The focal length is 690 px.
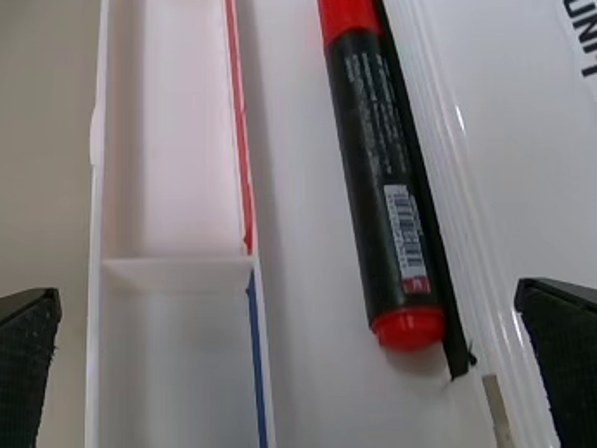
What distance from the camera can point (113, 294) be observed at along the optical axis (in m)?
0.162

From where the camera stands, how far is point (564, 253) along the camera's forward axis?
0.152m

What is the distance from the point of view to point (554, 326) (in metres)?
0.096

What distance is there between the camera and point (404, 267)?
0.523 feet

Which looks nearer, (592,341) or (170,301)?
(592,341)

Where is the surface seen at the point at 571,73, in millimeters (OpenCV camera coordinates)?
(62, -34, 162)

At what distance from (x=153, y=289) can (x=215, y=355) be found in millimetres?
22

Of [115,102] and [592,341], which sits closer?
[592,341]

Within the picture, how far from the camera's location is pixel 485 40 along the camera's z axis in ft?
0.599

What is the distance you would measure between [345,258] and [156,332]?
52 millimetres

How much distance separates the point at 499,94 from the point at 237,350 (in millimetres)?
91

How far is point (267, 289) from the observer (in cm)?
17.1

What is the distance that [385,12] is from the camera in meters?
0.204

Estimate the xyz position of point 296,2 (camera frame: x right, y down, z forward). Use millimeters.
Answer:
(-1, -70, 219)

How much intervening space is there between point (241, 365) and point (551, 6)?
114mm

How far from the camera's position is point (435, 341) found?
15.9 cm

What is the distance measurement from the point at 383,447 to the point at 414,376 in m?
0.019

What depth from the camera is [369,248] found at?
0.544 feet

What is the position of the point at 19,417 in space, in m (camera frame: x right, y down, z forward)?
(-0.034, 0.024, 0.081)
